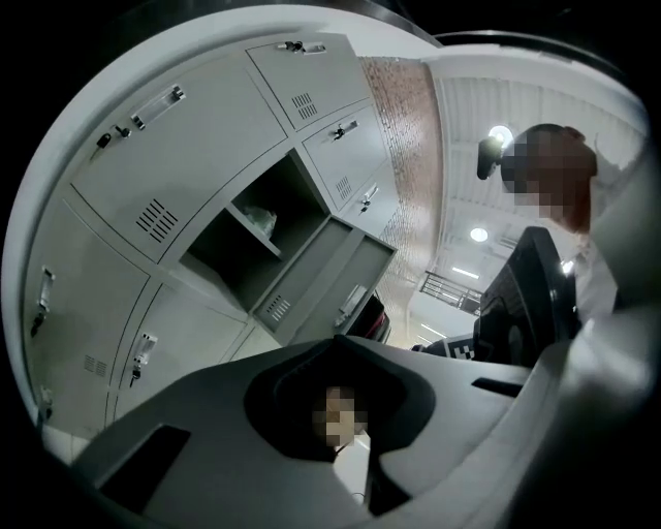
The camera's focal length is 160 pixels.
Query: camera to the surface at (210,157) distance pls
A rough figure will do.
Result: Approx. 23 cm
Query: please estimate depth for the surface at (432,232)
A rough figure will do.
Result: Approx. 378 cm
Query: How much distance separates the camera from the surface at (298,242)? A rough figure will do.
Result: Approx. 53 cm
